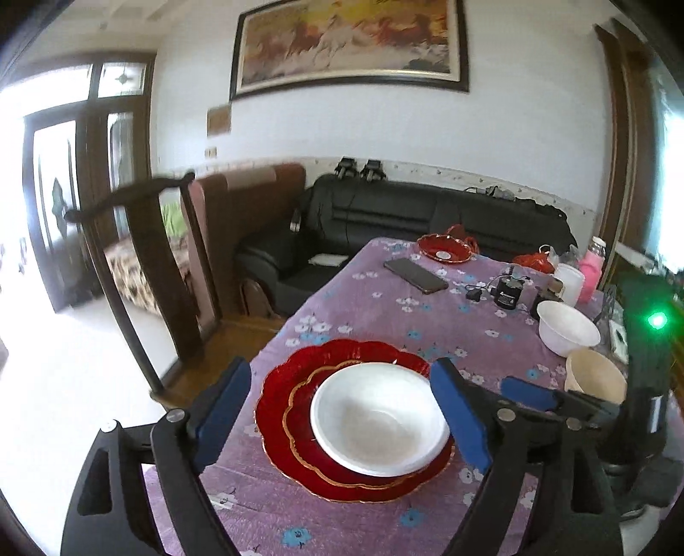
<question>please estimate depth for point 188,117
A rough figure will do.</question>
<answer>1.9 metres</answer>
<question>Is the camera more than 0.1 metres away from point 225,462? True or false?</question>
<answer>True</answer>
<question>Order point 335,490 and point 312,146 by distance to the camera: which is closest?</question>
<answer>Point 335,490</answer>
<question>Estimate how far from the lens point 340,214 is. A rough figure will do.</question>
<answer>1.6 metres</answer>
